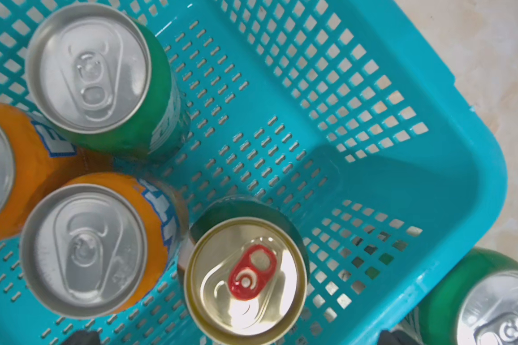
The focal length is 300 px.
Going by the photo, to move the gold-top can near (247,281) to where the outer green can near (511,332) is, would you go right or left?
Right
On which side of the gripper's jaws does the orange cans near (85,252) appear in the photo, left or right?
Left
If the robot picked up the basket near (464,162), which horizontal direction would it need to carry it to reach the orange cans near (85,252)?
Left
vertically in the picture, does the orange cans near (85,252) go down or up to reach the outer green can near (511,332)?
Down
Starting at the basket near (464,162) in the picture, would you move down or up to reach the gold-top can near (247,281)?
Down
